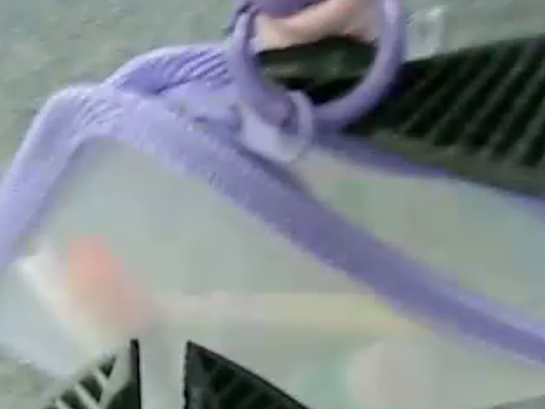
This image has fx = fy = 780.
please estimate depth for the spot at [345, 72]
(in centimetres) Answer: 11.8
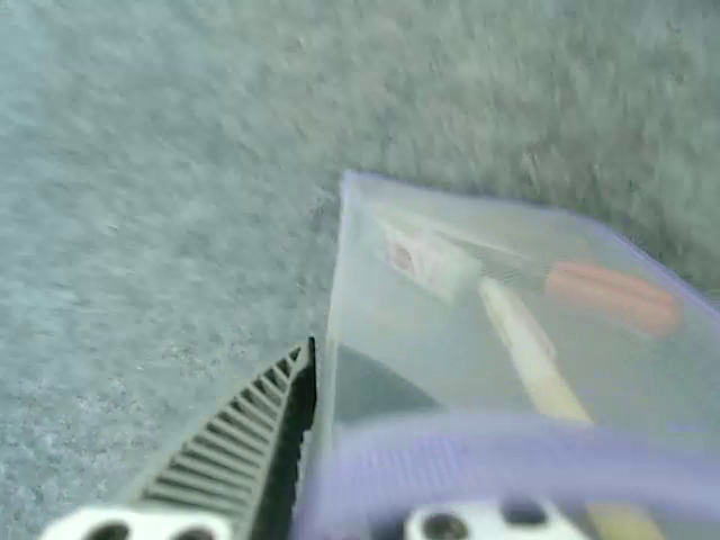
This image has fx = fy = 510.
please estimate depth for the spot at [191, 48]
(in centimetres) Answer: 27.2
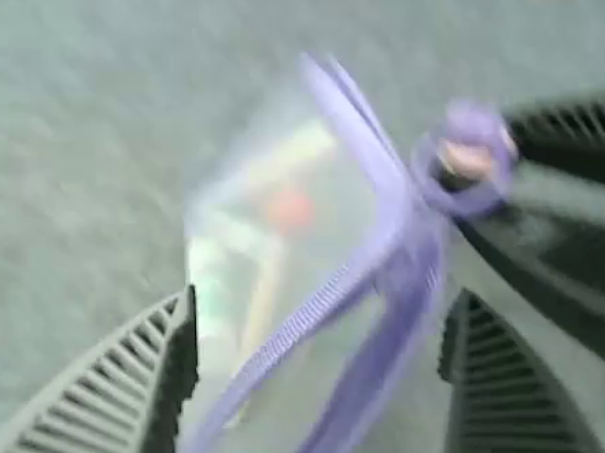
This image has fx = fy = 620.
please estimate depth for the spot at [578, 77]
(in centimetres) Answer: 50.8
